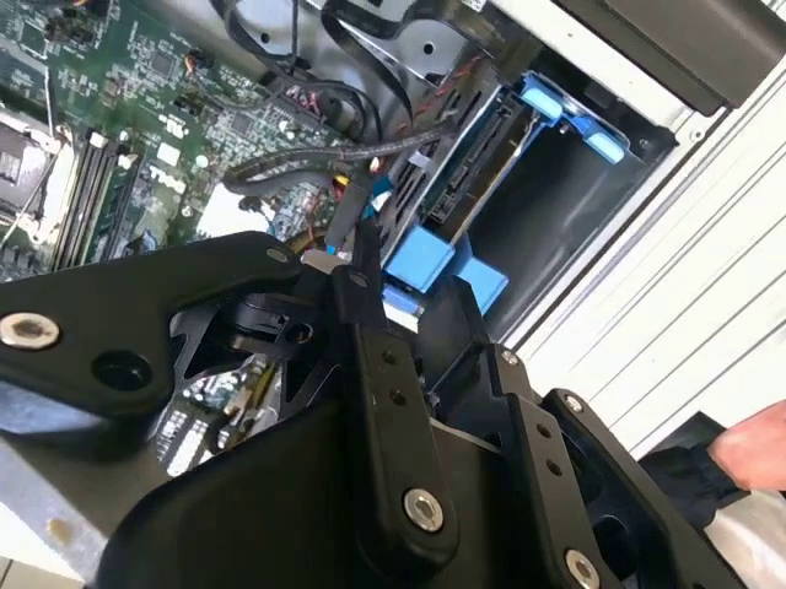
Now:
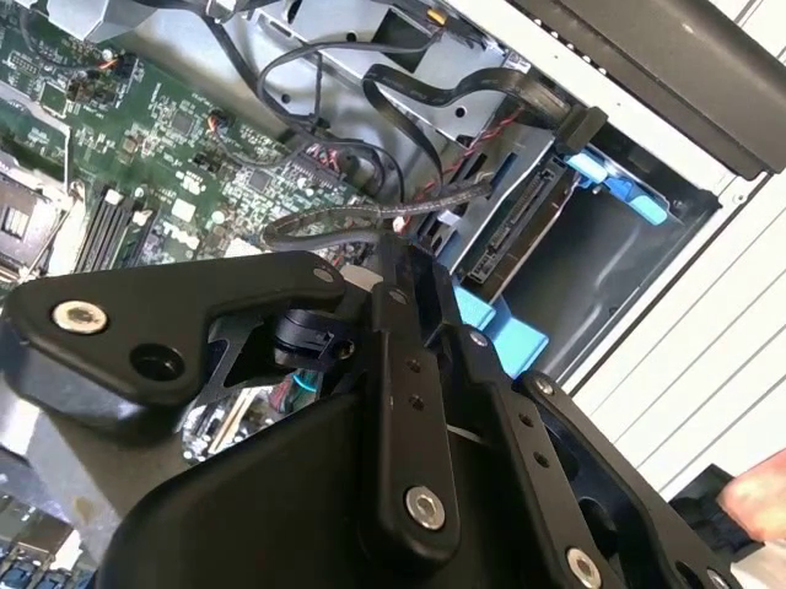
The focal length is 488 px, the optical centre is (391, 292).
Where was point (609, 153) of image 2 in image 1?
[567, 89]
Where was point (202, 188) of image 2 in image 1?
[185, 131]
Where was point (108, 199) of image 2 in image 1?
[93, 142]
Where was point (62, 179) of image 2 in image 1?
[47, 122]
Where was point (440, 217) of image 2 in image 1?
[410, 159]
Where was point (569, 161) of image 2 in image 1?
[523, 97]
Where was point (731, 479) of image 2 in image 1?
[723, 430]
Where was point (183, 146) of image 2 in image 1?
[164, 88]
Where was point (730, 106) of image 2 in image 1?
[687, 35]
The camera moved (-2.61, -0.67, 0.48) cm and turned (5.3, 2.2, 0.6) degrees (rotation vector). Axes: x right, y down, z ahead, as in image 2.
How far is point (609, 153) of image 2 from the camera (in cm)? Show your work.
In image 1: (567, 89)
Lens distortion: small
Without the rotation = (567, 89) rotated by (-5.3, -2.2, -0.6) degrees = (539, 141)
Shift in x = 539 − 609 = -70 px
Pixels from centre = 539 − 391 = 148 px
Depth = (focal length × move right − pixels from centre × move ahead) / shift = (488 × (-2.61) − 148 × 0.48) / (-70) = (-1273.68 − 71.04) / (-70) = -1344.72 / (-70) = 19.2 cm
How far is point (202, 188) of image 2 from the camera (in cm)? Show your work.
In image 1: (185, 131)
Lens distortion: small
Without the rotation = (185, 131) rotated by (-5.3, -2.2, -0.6) degrees = (167, 180)
Shift in x = 167 − 202 = -35 px
Pixels from centre = 167 − 391 = -224 px
Depth = (focal length × move right − pixels from centre × move ahead) / shift = (488 × (-2.61) − (-224) × 0.48) / (-35) = (-1273.68 − (-107.52)) / (-35) = -1166.16 / (-35) = 33.3 cm
